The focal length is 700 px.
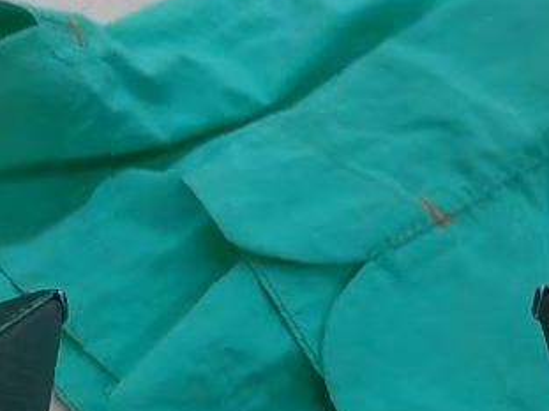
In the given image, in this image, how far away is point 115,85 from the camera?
20.9 cm

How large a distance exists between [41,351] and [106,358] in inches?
3.71

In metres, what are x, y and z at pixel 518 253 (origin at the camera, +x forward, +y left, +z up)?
(0.179, -0.061, -0.012)

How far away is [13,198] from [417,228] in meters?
0.117

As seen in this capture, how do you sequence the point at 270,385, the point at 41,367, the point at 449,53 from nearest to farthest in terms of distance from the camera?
the point at 41,367 → the point at 270,385 → the point at 449,53

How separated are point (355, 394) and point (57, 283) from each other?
0.292ft

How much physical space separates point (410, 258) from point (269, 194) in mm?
38

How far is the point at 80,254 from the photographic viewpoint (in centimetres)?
19.5

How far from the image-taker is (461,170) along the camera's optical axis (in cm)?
20.1

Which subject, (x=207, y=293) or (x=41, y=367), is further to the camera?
(x=207, y=293)

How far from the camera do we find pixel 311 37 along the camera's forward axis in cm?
24.4

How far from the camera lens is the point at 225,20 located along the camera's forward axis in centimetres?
24.9

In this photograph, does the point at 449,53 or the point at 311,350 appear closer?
the point at 311,350

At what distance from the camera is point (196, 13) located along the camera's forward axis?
0.249m

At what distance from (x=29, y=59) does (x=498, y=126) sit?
135mm

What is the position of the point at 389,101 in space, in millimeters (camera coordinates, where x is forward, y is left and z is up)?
(213, -34, 31)

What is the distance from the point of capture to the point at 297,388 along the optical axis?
153 mm

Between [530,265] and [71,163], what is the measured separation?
13.1 cm

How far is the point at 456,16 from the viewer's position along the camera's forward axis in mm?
218

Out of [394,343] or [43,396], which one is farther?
[394,343]

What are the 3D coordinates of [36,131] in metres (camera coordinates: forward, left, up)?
(0.198, 0.069, 0.021)

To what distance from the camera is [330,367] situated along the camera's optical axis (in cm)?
15.3

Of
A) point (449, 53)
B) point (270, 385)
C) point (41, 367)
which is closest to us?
point (41, 367)
